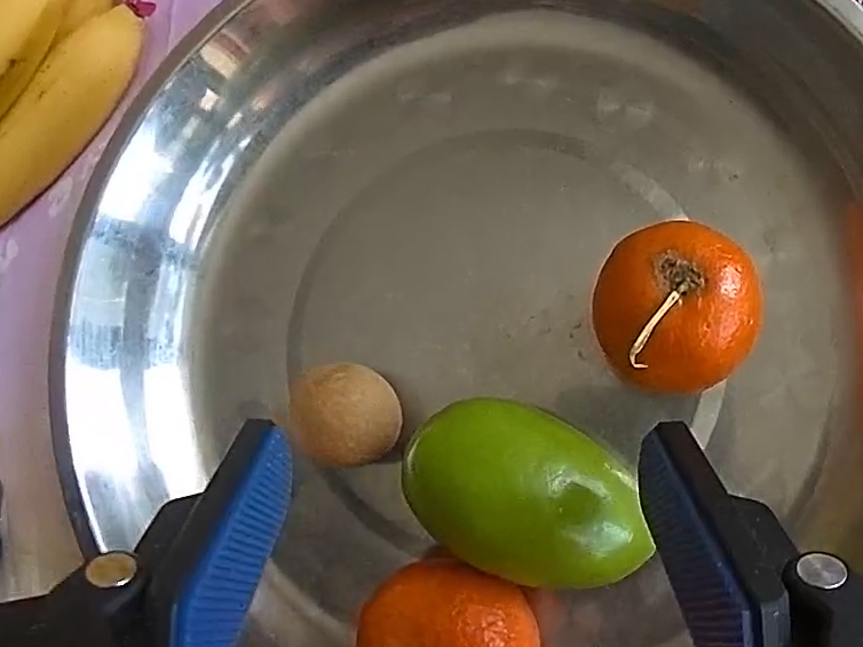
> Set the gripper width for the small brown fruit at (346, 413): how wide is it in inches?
1.1 inches.
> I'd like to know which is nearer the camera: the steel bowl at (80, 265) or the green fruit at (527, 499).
The green fruit.
